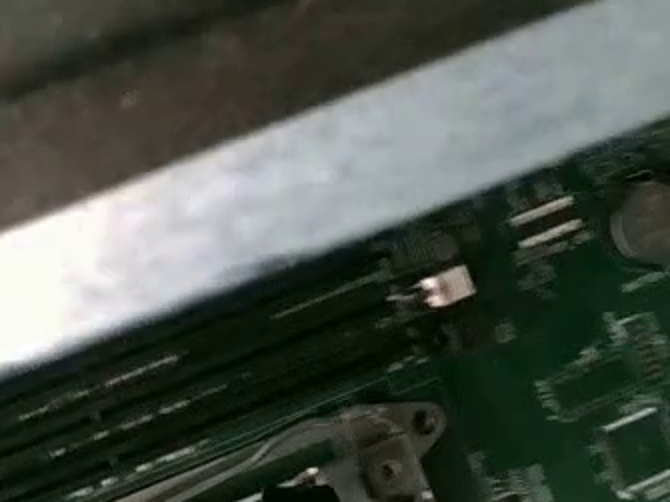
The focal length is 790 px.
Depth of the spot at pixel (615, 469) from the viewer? 19.4 cm
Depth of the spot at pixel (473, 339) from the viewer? 18.8 cm
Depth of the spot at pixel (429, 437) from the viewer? 18.5 cm
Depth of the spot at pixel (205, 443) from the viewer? 17.6 cm
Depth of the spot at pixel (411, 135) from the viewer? 3.2 cm
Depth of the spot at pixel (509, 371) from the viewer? 19.0 cm
